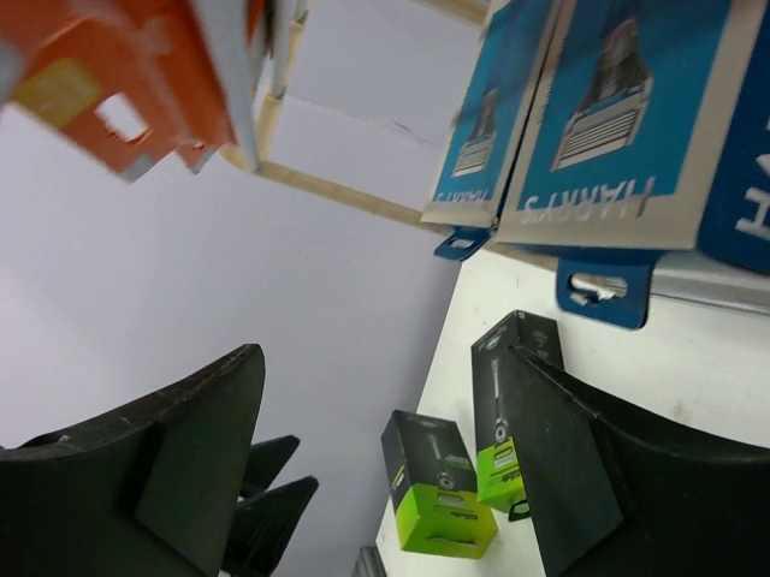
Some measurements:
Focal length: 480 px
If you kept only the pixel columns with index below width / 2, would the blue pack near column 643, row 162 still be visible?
No.
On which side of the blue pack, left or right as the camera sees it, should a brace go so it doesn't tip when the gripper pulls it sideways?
Left.
